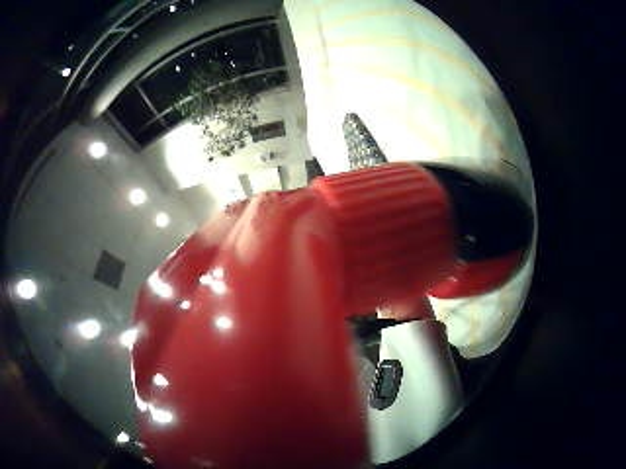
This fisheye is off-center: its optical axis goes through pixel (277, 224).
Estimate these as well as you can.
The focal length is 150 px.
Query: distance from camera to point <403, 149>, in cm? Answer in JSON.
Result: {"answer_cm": 17.3}
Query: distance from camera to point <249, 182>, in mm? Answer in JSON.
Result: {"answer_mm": 3475}
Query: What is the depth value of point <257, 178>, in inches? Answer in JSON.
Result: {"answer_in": 134.8}
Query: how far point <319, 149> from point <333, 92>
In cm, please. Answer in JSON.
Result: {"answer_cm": 37.0}
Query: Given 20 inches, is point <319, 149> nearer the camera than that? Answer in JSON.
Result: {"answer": false}
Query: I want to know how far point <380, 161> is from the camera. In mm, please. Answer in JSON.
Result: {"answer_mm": 235}
